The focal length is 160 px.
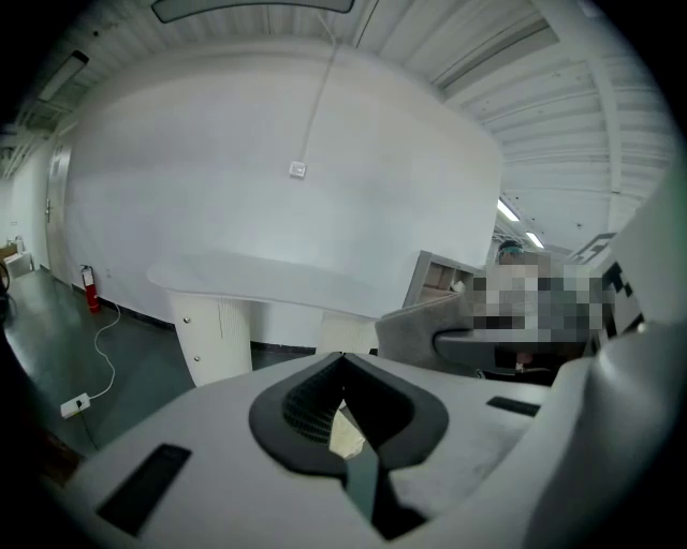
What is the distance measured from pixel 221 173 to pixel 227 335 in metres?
0.93

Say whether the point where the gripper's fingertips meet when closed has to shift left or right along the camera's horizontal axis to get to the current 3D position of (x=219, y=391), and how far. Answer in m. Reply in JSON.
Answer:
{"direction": "left", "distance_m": 0.064}

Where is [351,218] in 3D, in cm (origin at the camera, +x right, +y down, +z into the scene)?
(5.9, -36.2, 100.9)

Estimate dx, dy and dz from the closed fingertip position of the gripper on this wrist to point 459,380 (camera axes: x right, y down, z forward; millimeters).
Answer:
(50, -1, -49)

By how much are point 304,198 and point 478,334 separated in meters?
1.01

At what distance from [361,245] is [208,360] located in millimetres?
1090

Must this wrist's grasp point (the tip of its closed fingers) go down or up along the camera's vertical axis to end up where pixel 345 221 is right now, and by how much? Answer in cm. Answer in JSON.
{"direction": "up", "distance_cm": 39.3}

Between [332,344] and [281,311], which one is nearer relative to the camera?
[332,344]

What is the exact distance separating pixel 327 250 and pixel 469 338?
3.181 ft

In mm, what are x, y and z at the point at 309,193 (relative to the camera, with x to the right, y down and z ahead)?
(-198, -491, 912)

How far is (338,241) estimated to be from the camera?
1.03 meters

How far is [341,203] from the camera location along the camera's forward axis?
38.19 inches

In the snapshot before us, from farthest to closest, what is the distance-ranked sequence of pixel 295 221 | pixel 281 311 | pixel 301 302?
pixel 281 311, pixel 295 221, pixel 301 302

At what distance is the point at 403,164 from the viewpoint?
38.36 inches

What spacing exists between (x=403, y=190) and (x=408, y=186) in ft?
0.19

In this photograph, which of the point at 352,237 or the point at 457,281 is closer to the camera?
the point at 352,237

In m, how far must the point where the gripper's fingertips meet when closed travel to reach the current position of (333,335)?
0.65

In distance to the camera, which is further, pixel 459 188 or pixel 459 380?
pixel 459 188

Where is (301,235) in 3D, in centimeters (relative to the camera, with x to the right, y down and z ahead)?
(-25.5, -24.2, 97.2)

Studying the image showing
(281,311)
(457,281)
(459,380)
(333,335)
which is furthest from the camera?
(457,281)

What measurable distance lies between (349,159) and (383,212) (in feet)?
1.37

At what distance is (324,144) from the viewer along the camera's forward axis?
84.0cm

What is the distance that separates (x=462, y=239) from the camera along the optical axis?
1255 mm

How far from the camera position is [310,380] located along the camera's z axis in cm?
7.5

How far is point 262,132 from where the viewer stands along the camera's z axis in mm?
736

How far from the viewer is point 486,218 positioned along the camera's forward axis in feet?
4.14

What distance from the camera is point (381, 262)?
1.14 metres
